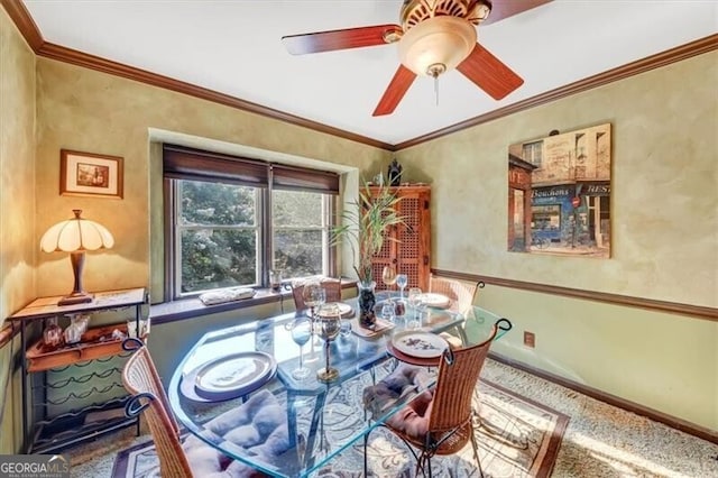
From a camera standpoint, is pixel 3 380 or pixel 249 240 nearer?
pixel 3 380

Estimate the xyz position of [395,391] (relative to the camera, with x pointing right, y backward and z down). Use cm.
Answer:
(20, -153, 82)

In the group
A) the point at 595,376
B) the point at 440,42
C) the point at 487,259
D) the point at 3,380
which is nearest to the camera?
the point at 440,42

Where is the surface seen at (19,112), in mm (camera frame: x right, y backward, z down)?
(-1886, -1586, -701)

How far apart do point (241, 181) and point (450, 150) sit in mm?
2318

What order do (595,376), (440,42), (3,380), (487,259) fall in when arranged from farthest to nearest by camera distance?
(487,259), (595,376), (3,380), (440,42)

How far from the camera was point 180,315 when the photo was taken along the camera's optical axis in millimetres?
2295

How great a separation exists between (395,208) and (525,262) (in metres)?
1.49

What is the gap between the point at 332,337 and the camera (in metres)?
1.42

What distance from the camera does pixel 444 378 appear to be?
3.91 feet

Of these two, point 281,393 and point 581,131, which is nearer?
point 281,393

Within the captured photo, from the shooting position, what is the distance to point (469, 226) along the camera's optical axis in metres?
3.14

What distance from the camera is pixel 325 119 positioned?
3057mm

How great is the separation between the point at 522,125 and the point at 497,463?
2710mm

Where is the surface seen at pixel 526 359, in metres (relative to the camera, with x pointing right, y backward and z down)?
(1.60, -2.72, 1.15)

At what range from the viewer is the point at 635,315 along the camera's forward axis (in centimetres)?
213

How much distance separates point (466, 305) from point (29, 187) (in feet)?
10.2

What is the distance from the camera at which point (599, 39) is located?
180 cm

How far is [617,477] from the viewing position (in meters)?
1.59

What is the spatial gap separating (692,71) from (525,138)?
1033 mm

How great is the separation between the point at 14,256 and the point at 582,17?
3392mm

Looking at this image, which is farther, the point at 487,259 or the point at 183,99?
the point at 487,259

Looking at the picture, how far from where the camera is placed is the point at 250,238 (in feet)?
10.1
